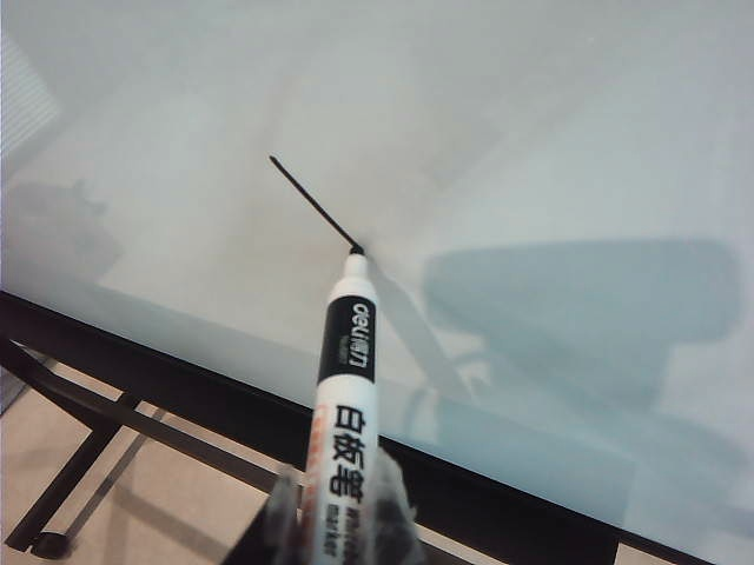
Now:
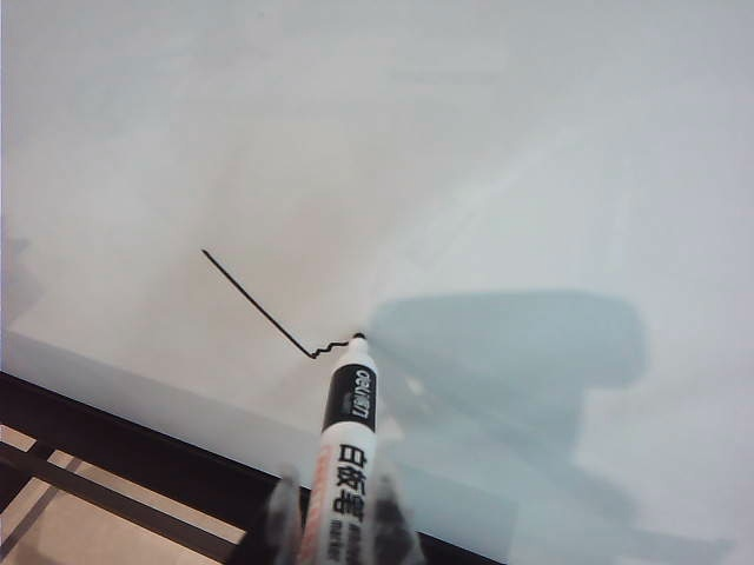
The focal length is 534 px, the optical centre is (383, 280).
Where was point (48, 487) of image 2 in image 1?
[138, 435]
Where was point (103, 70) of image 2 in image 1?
out of view
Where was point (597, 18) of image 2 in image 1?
out of view
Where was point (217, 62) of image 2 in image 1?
out of view
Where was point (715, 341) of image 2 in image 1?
out of view
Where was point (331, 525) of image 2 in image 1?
on the gripper
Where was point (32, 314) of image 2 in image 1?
[112, 265]
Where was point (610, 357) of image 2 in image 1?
out of view
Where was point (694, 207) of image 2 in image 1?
out of view
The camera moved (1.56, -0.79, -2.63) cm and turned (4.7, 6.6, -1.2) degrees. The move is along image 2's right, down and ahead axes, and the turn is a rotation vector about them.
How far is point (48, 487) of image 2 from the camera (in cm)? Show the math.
Same point in image 1: (138, 435)
Lens distortion: small
Without the rotation = (138, 435) rotated by (-4.7, -6.6, 1.2) degrees = (46, 489)
Parallax in x = 46 - 48 = -2 px, too small to triangulate
Depth ≈ 127.8 cm
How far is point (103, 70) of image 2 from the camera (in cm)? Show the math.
Same point in image 1: out of view, so can't triangulate
Depth ≈ 15.3 cm
